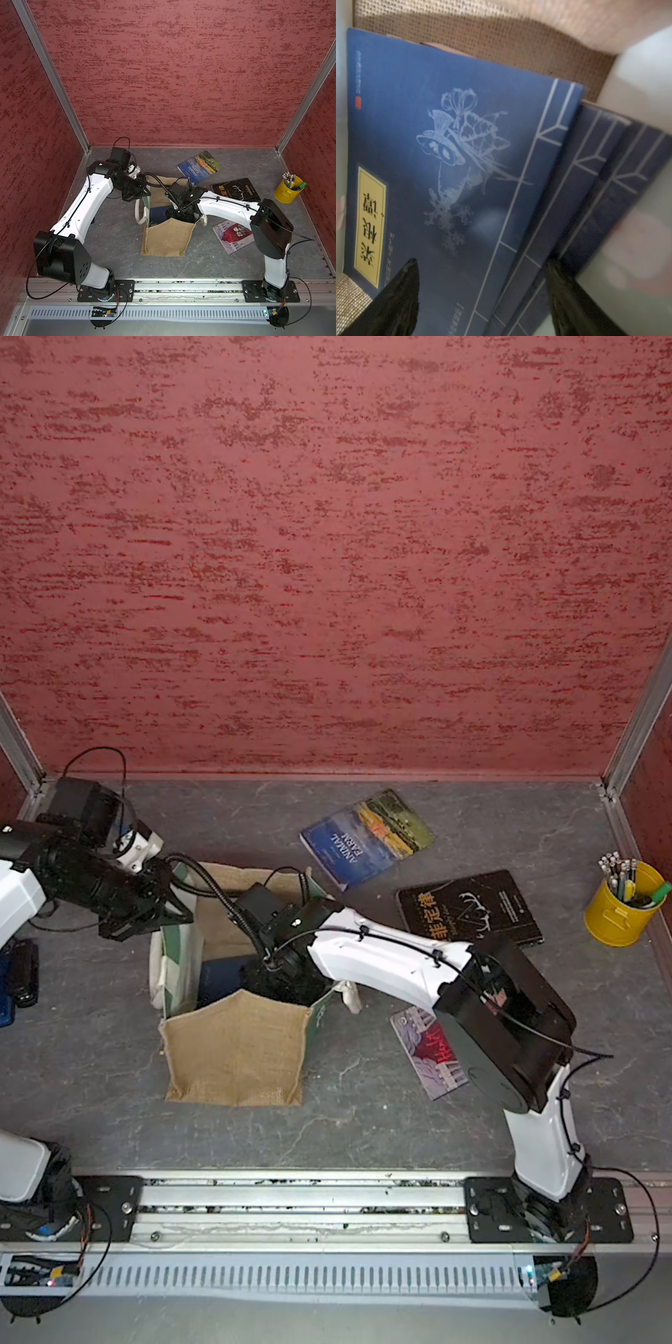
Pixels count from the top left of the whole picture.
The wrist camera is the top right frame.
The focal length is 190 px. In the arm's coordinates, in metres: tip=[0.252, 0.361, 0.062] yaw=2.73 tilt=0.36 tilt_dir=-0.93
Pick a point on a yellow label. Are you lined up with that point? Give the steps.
Yellow label: pixel (371, 227)
Going straight down, the gripper lands at: (486, 257)
Offset right in the picture ~ -0.099 m
Offset up in the picture ~ -0.011 m (measured in the arm's xy plane; from this camera angle, the point appears above the landing spot)
Picture right, in the arm's axes = (cos(yaw), sin(yaw)) = (cos(2.73), sin(2.73)) = (-0.916, 0.400)
Picture up, in the arm's axes = (-sin(yaw), cos(yaw)) = (-0.400, -0.916)
Move = offset right * picture right + offset up * picture up = -0.099 * (-0.916, 0.400) + (-0.011) * (-0.400, -0.916) = (0.095, -0.030) m
New position = tip + move = (0.252, 0.361) + (0.095, -0.030) = (0.347, 0.331) m
Distance to move = sqrt(0.095**2 + (-0.030)**2) = 0.100 m
Lined up (within 0.02 m)? 0.100 >= 0.02, so no
